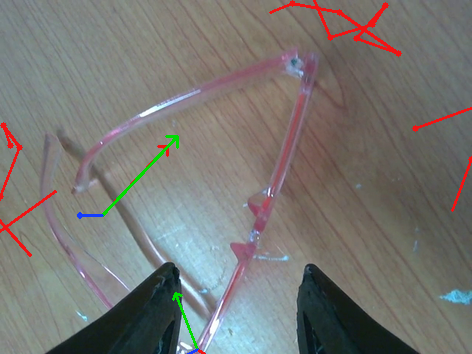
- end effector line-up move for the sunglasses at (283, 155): Right 2.1 cm, up 1.6 cm
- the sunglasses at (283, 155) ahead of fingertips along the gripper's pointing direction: 6.2 cm
